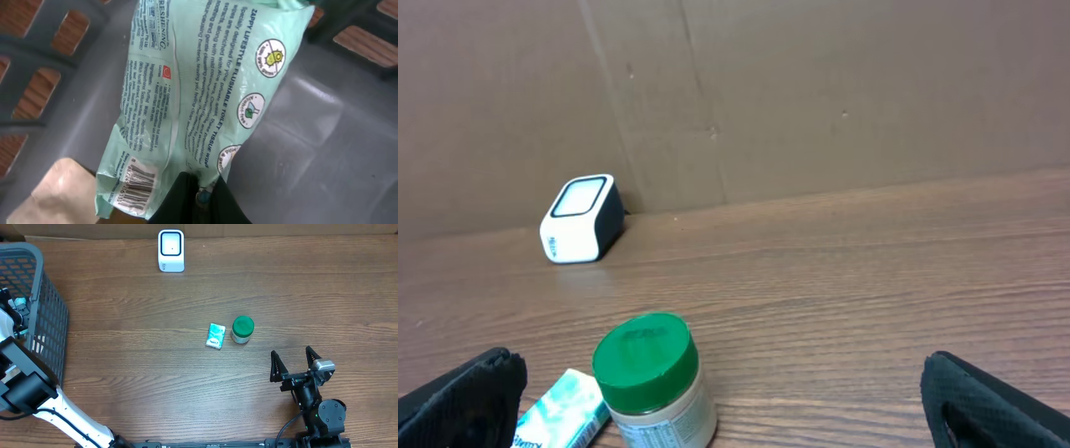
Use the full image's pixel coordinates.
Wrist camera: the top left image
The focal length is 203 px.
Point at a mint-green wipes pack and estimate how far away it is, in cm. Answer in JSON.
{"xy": [205, 87], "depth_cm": 7.6}
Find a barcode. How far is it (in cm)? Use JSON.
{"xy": [142, 180], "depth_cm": 9.4}
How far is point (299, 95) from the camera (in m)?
0.105
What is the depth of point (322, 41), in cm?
9.0
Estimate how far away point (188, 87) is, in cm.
8.0
